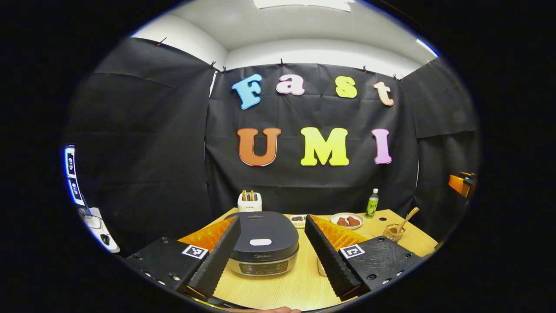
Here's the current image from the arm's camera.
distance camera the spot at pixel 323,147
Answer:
873 mm
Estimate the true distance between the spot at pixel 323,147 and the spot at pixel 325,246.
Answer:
854 mm
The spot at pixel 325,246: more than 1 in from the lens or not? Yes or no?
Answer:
Yes
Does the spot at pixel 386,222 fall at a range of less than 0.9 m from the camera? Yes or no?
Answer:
Yes
